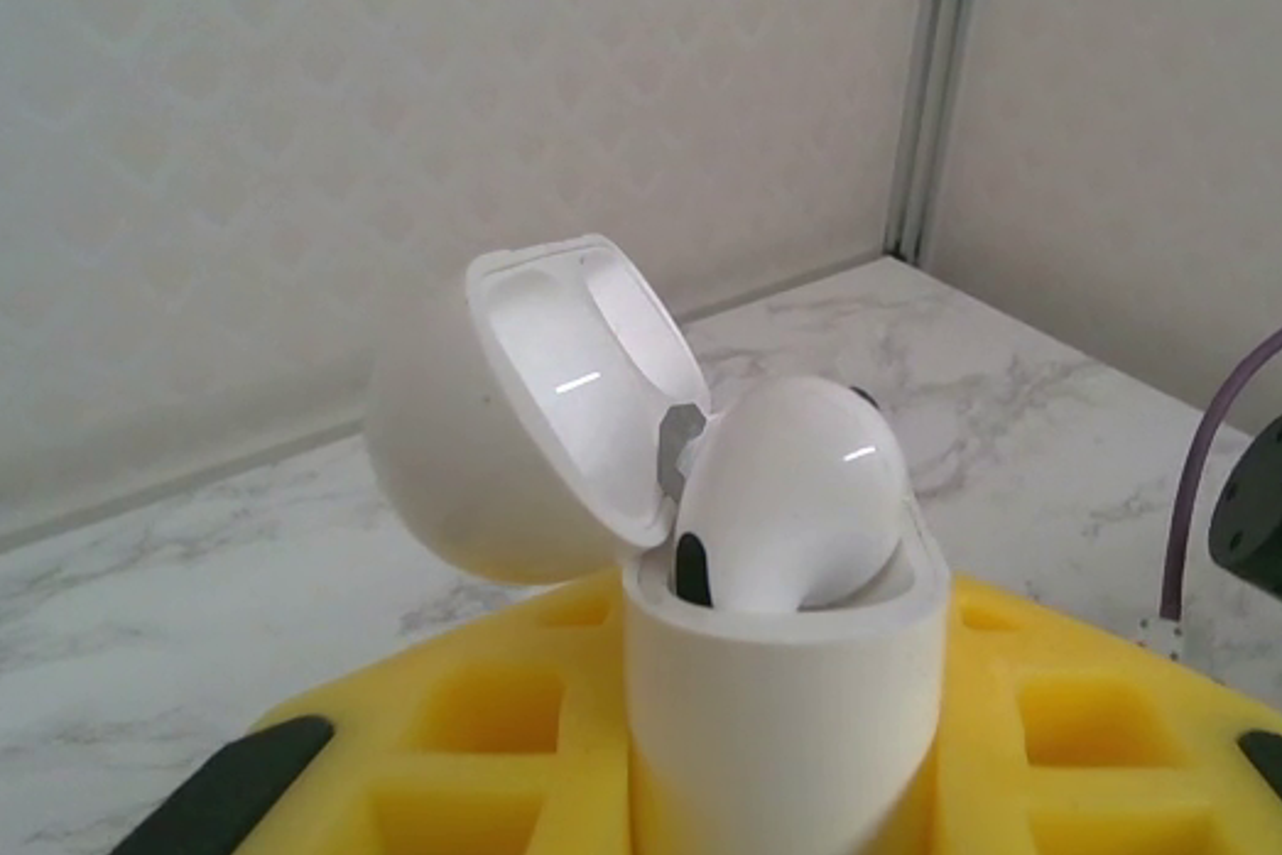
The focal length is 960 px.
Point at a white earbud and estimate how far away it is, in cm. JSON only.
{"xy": [797, 483], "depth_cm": 6.1}
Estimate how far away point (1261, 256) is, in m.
0.730
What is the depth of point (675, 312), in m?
0.817
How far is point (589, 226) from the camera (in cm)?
71.0
